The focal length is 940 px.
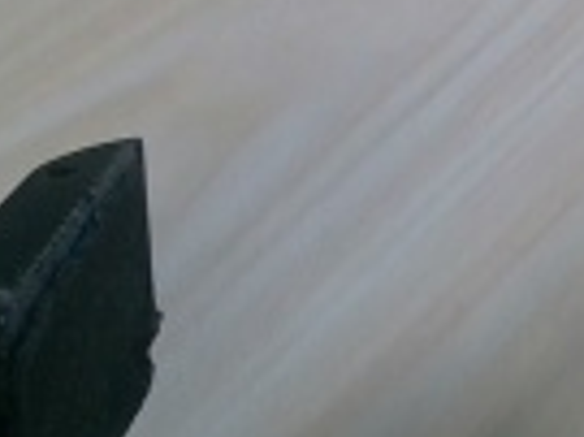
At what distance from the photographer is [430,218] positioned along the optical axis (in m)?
0.156

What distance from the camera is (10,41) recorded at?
17.6 centimetres

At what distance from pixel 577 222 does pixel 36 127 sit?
0.310ft

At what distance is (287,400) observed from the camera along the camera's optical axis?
145 mm

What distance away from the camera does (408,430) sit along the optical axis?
0.142 m

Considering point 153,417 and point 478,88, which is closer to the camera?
point 153,417

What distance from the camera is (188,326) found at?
5.93 inches

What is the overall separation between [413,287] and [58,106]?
7.1 centimetres

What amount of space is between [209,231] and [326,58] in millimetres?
40

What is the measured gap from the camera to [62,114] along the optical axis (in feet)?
0.554

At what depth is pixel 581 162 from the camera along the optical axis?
6.28 inches

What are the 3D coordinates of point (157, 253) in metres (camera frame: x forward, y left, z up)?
(0.156, 0.021, -0.005)

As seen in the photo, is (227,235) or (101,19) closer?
(227,235)

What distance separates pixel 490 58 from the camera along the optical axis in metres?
0.170

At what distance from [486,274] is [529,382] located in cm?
1.9

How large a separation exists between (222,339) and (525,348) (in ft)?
0.154

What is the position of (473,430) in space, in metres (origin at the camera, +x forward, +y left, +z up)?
(0.141, -0.027, -0.031)

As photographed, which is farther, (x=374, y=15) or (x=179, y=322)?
(x=374, y=15)

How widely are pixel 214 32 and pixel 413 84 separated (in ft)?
0.127

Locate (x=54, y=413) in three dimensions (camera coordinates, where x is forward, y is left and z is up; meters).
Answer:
(0.076, 0.018, -0.015)

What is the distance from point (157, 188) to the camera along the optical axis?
162 mm
